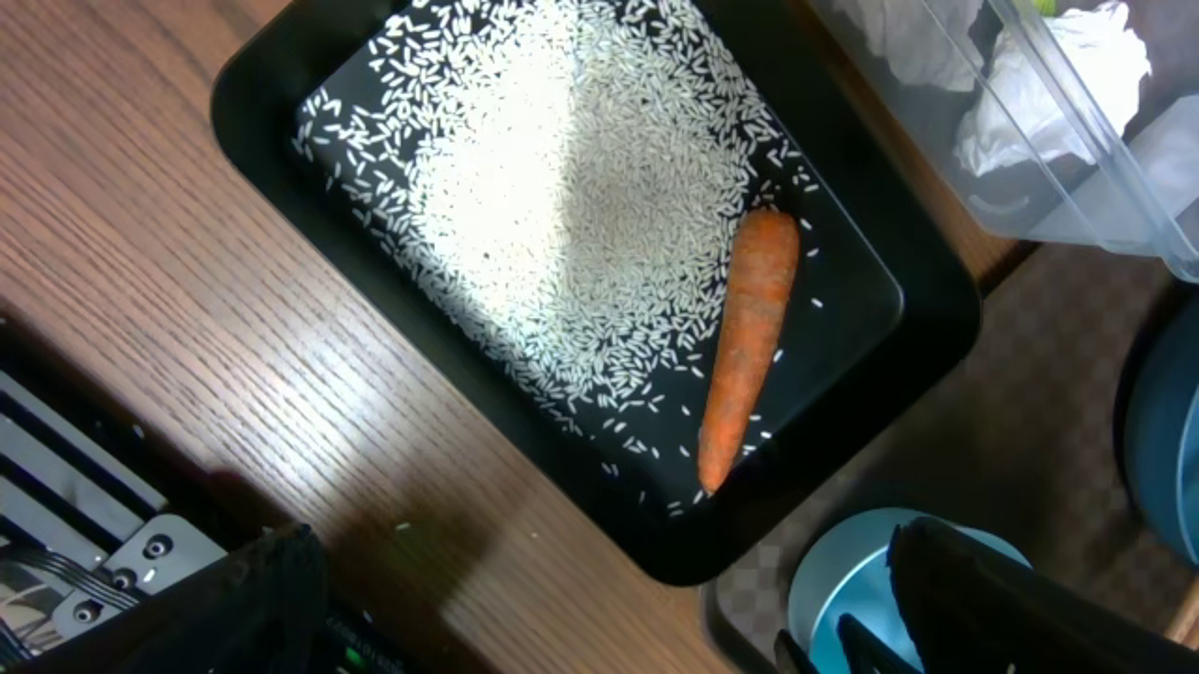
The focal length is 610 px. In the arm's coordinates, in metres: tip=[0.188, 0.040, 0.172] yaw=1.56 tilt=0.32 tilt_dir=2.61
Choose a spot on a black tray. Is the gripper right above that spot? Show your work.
Black tray: pixel (885, 339)
Spot straight below the gripper: (534, 342)
Offset right in the picture ≈ 0.169 m
Offset up in the picture ≈ 0.000 m
Picture right, in the arm's axes = (cos(yaw), sin(yaw)) = (cos(1.56), sin(1.56)) = (0.011, 1.000)
Picture up, in the arm's axes = (-sin(yaw), cos(yaw)) = (-1.000, 0.011)
Move = offset right × picture right + offset up × picture up = 0.169 × (0.011, 1.000) + 0.000 × (-1.000, 0.011) = (0.002, 0.169) m
New position = tip + move = (0.188, 0.040) + (0.002, 0.169) = (0.190, 0.209) m
Length of the move = √(0.002² + 0.169²) = 0.169 m
Lined up (within 0.02 m)? 0.169 ≥ 0.02, so no
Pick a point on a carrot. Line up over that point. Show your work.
Carrot: pixel (763, 263)
Spot straight below the gripper: (534, 342)
Offset right in the picture ≈ 0.092 m
Offset up in the picture ≈ 0.038 m
Picture right, in the arm's axes = (cos(yaw), sin(yaw)) = (cos(1.56), sin(1.56)) = (0.011, 1.000)
Picture up, in the arm's axes = (-sin(yaw), cos(yaw)) = (-1.000, 0.011)
Move = offset right × picture right + offset up × picture up = 0.092 × (0.011, 1.000) + 0.038 × (-1.000, 0.011) = (-0.037, 0.092) m
New position = tip + move = (0.188, 0.040) + (-0.037, 0.092) = (0.151, 0.132) m
Length of the move = √((-0.037)² + 0.092²) = 0.099 m
Lined up to begin with (within 0.02 m)? 0.099 ≥ 0.02, so no
